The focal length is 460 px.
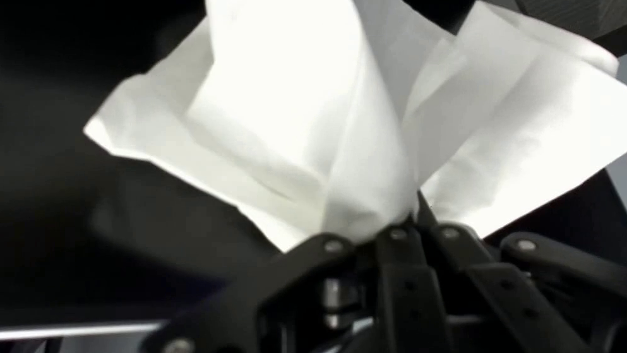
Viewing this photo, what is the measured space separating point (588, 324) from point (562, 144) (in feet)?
0.277

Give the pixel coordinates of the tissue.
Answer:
(308,79)

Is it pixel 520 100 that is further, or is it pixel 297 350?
pixel 520 100

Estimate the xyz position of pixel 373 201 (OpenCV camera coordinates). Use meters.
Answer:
(0.019, 0.008, 0.147)

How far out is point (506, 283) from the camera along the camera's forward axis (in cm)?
9.9

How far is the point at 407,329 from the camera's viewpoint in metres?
0.084

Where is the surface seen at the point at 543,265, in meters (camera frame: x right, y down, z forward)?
(0.056, 0.022, 0.114)

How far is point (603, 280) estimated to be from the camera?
10.6cm

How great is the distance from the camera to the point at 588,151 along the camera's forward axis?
0.571 feet

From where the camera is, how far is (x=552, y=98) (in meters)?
0.172

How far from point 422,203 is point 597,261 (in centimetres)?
5.1

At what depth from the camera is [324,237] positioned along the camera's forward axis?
0.122 m

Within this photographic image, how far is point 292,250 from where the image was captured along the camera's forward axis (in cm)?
11.9

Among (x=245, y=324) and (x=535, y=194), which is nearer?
(x=245, y=324)

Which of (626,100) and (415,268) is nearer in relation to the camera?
(415,268)

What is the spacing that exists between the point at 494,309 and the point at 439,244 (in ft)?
0.108

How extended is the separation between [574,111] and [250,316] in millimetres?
144

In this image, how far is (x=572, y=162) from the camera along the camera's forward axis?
0.175 metres
